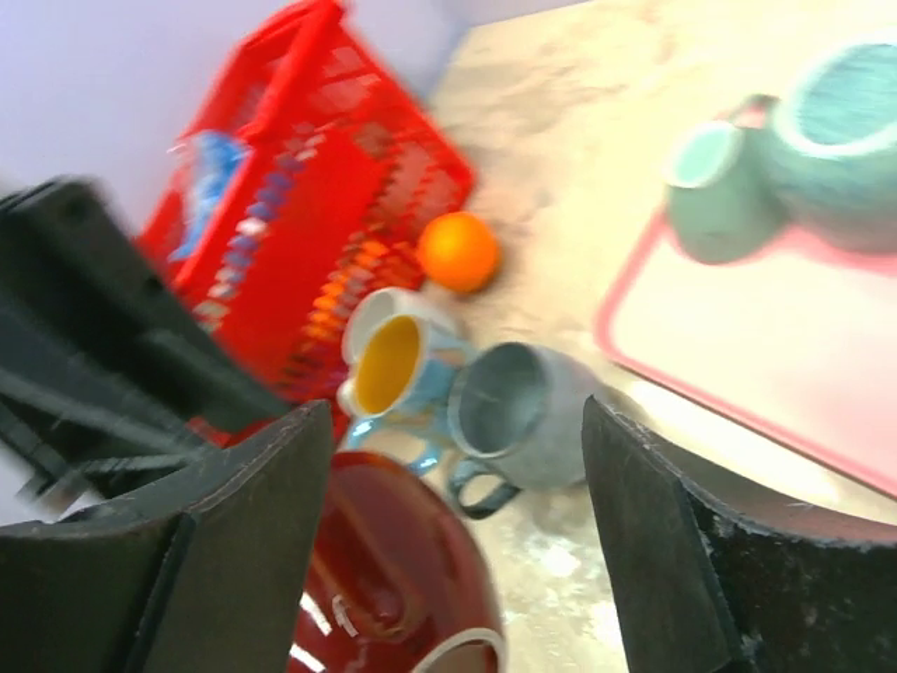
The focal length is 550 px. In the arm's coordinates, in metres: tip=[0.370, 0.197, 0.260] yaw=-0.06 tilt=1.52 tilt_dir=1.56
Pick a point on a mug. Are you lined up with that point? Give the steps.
Mug: pixel (519, 398)
Going straight down, the gripper lands at: (760, 569)
Gap right in the picture ≈ -0.122 m
Gap up in the picture ≈ 0.138 m
Picture right, in the arm's axes = (cos(yaw), sin(yaw)) = (cos(-0.06), sin(-0.06)) = (0.998, -0.060)
Picture up, in the arm's axes = (-sin(yaw), cos(yaw)) = (0.060, 0.998)
Move = gap right · picture right + gap up · picture up = -0.122 · (0.998, -0.060) + 0.138 · (0.060, 0.998) = (-0.113, 0.145) m
Target = tip + move = (0.370, 0.197) + (-0.113, 0.145) = (0.257, 0.342) m
Length of the move = √((-0.113)² + 0.145²) = 0.184 m
Lined up (within 0.02 m)? 0.184 ≥ 0.02, so no
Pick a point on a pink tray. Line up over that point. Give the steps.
Pink tray: pixel (777, 340)
Going straight down, the gripper lands at: (760, 569)
Gap right in the picture ≈ 0.050 m
Gap up in the picture ≈ 0.123 m
Picture right, in the arm's axes = (cos(yaw), sin(yaw)) = (cos(-0.06), sin(-0.06)) = (0.998, -0.060)
Picture up, in the arm's axes = (-sin(yaw), cos(yaw)) = (0.060, 0.998)
Move = gap right · picture right + gap up · picture up = 0.050 · (0.998, -0.060) + 0.123 · (0.060, 0.998) = (0.057, 0.120) m
Target = tip + move = (0.370, 0.197) + (0.057, 0.120) = (0.427, 0.317) m
Length of the move = √(0.057² + 0.120²) = 0.133 m
Already lined up (within 0.02 m)? 0.133 ≥ 0.02, so no
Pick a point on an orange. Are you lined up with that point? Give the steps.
Orange: pixel (459, 253)
Going straight down, the gripper lands at: (760, 569)
Gap right in the picture ≈ -0.156 m
Gap up in the picture ≈ 0.291 m
Picture right, in the arm's axes = (cos(yaw), sin(yaw)) = (cos(-0.06), sin(-0.06)) = (0.998, -0.060)
Picture up, in the arm's axes = (-sin(yaw), cos(yaw)) = (0.060, 0.998)
Move = gap right · picture right + gap up · picture up = -0.156 · (0.998, -0.060) + 0.291 · (0.060, 0.998) = (-0.138, 0.300) m
Target = tip + move = (0.370, 0.197) + (-0.138, 0.300) = (0.232, 0.497) m
Length of the move = √((-0.138)² + 0.300²) = 0.330 m
Lined up (within 0.02 m)? 0.330 ≥ 0.02, so no
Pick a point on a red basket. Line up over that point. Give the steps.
Red basket: pixel (346, 171)
Going straight down, the gripper lands at: (760, 569)
Gap right in the picture ≈ -0.210 m
Gap up in the picture ≈ 0.365 m
Picture right, in the arm's axes = (cos(yaw), sin(yaw)) = (cos(-0.06), sin(-0.06)) = (0.998, -0.060)
Picture up, in the arm's axes = (-sin(yaw), cos(yaw)) = (0.060, 0.998)
Move = gap right · picture right + gap up · picture up = -0.210 · (0.998, -0.060) + 0.365 · (0.060, 0.998) = (-0.188, 0.377) m
Target = tip + move = (0.370, 0.197) + (-0.188, 0.377) = (0.182, 0.574) m
Length of the move = √((-0.188)² + 0.377²) = 0.421 m
Already lined up (within 0.02 m)? 0.421 ≥ 0.02, so no
